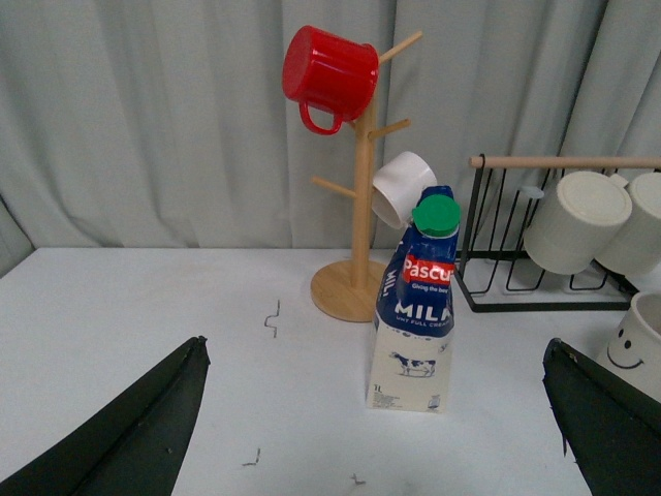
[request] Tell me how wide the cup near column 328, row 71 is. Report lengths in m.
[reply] About 0.089 meters across.
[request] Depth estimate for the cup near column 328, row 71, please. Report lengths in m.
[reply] Looks like 0.360 meters.
